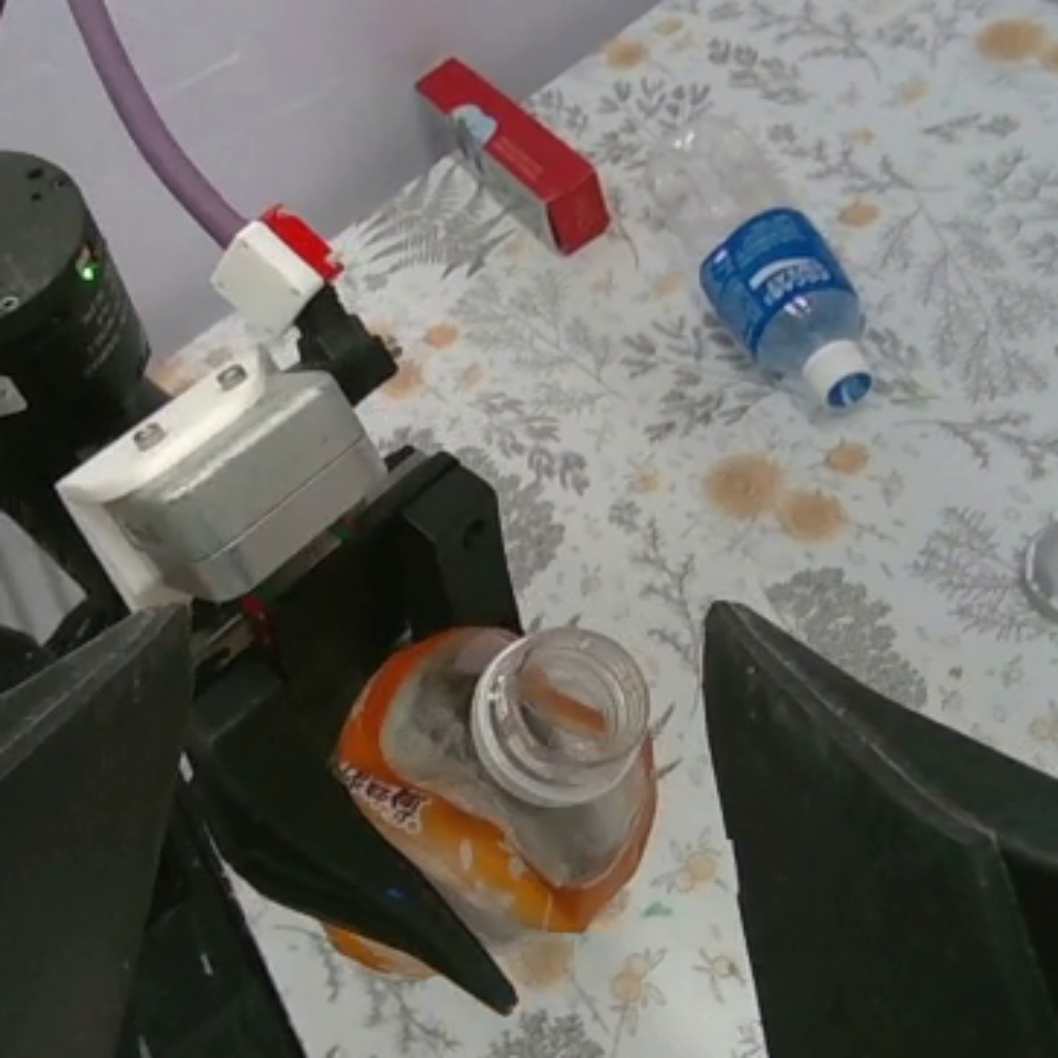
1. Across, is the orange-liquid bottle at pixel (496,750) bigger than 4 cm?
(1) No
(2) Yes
(2) Yes
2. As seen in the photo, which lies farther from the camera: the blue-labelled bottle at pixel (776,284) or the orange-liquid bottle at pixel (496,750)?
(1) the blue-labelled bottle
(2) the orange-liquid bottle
(1) the blue-labelled bottle
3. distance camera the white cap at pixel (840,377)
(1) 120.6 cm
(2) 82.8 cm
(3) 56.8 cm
(3) 56.8 cm
